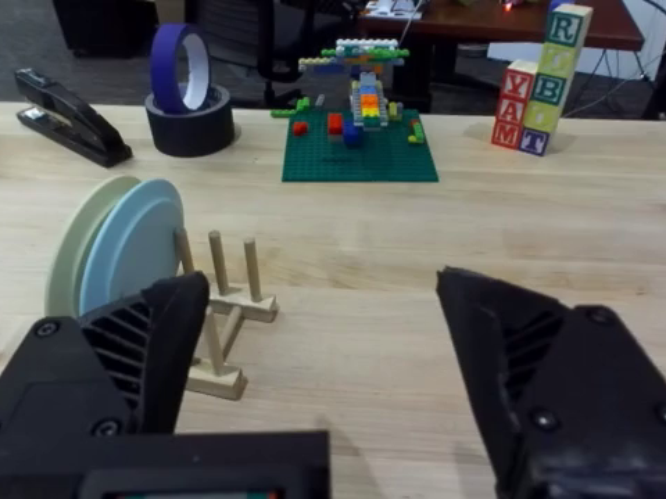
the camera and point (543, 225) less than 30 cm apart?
no
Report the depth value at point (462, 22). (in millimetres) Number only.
1262
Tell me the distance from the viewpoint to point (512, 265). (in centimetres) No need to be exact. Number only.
43
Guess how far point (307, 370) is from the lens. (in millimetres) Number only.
342
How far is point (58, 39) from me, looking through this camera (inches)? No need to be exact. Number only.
135
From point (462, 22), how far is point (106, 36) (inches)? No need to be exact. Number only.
95
